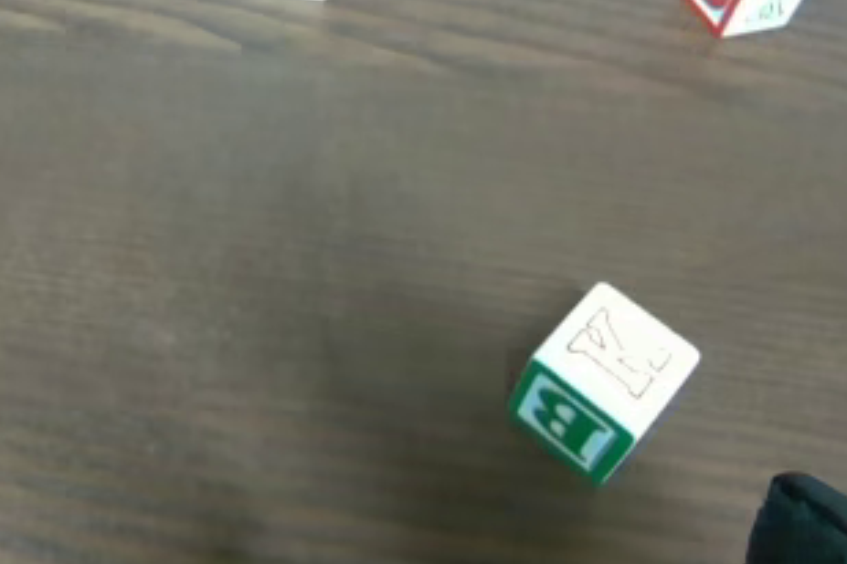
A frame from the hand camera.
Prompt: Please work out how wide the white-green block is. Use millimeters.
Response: roughly 29 millimetres

